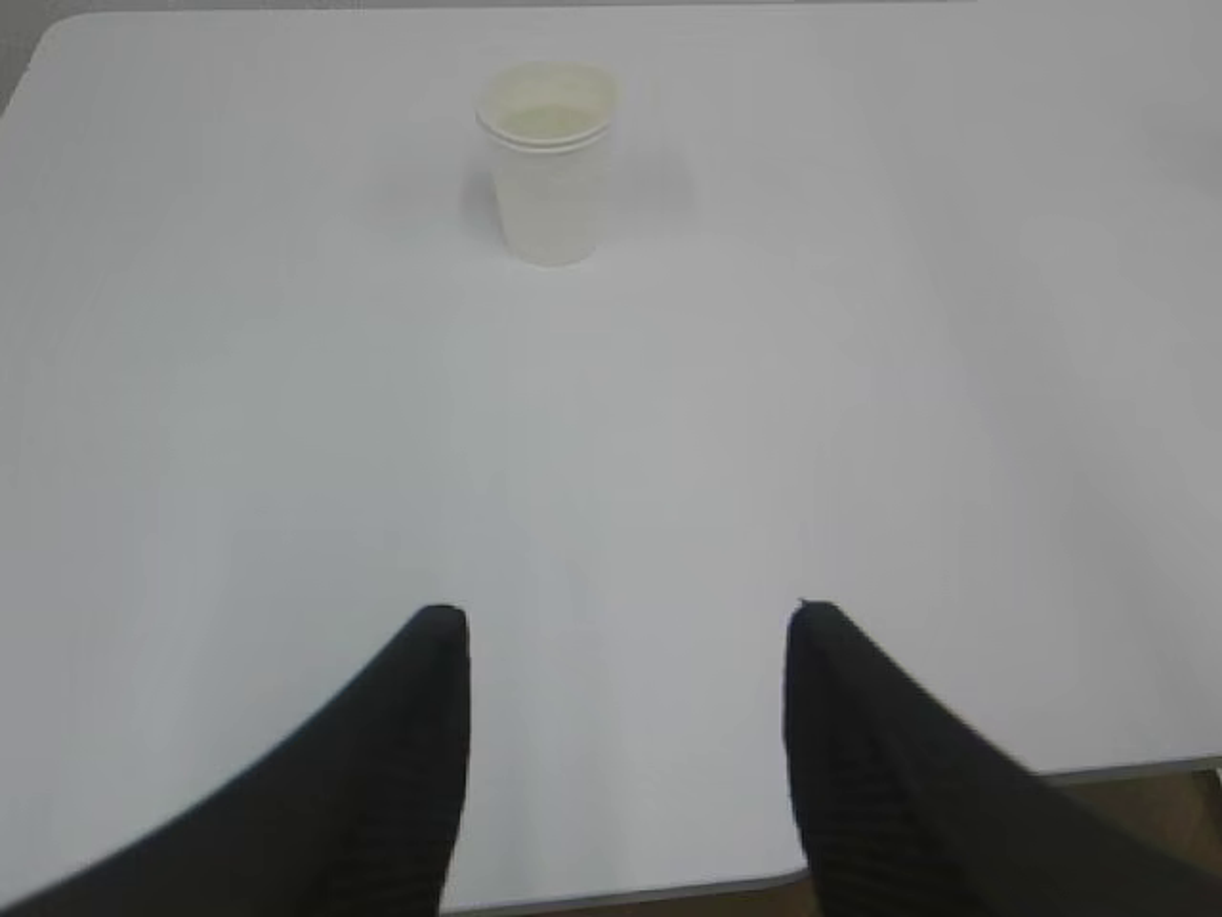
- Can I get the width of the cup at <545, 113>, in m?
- Around 0.055 meters across.
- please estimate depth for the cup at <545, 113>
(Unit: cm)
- Around 49.3 centimeters.
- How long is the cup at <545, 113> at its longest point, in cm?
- Probably 10.3 centimeters.
